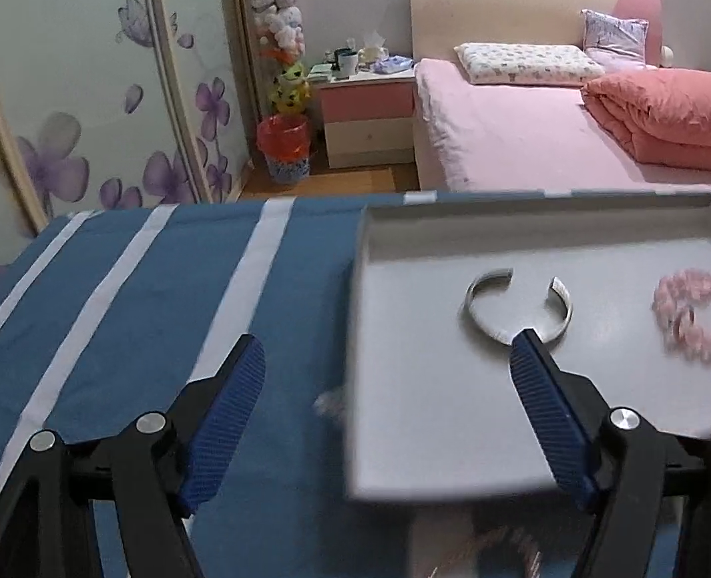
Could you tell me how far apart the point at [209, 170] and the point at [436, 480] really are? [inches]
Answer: 64.9 inches
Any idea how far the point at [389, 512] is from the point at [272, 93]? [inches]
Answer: 82.1 inches
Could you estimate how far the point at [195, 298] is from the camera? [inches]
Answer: 11.4 inches
